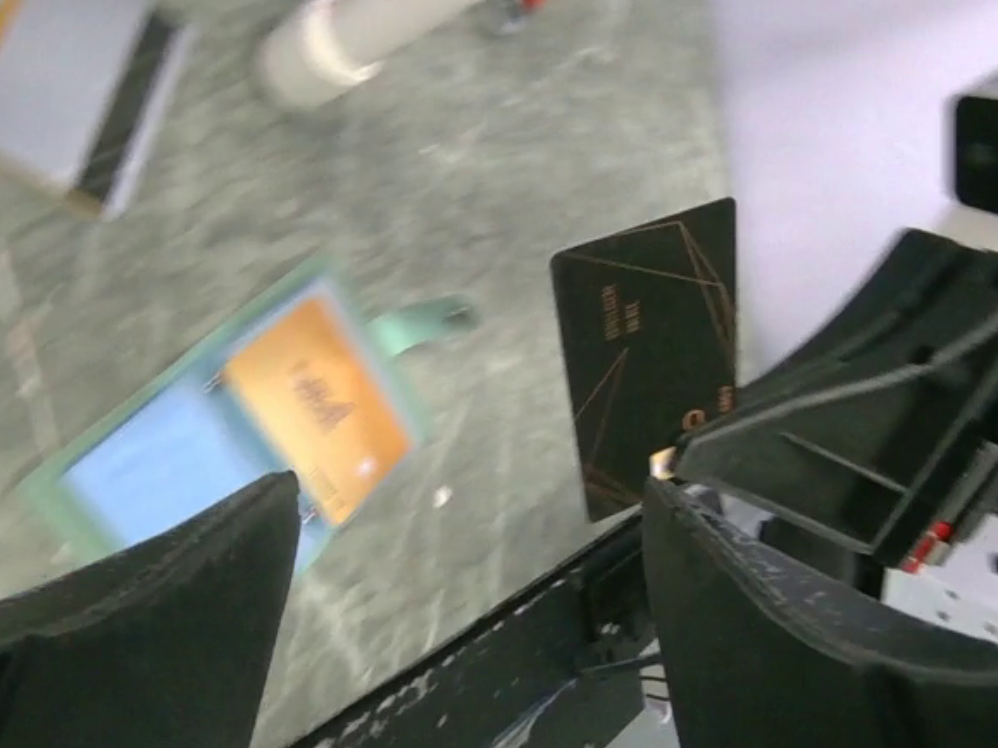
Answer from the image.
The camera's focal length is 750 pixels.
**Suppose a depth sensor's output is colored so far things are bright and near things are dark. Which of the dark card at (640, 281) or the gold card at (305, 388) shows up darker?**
the dark card

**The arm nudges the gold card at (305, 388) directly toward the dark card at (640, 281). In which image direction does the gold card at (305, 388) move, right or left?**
right

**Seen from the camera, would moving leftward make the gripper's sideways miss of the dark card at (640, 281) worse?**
yes

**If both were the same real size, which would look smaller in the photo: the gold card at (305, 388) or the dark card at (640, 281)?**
the gold card

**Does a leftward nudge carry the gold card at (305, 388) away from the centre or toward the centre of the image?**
away from the centre

